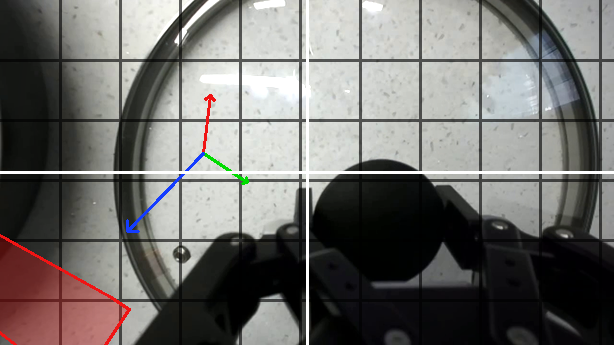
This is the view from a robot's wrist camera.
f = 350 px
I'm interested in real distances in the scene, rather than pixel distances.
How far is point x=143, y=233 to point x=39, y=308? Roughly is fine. 3 in
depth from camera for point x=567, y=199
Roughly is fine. 9 in
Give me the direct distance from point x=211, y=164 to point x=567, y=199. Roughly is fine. 9 in
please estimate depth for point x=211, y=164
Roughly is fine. 8 in
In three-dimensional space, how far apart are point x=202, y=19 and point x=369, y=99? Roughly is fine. 4 in
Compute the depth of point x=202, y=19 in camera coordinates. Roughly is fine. 8 in
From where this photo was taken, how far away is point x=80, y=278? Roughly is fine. 9 in
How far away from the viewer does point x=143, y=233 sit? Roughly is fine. 9 in
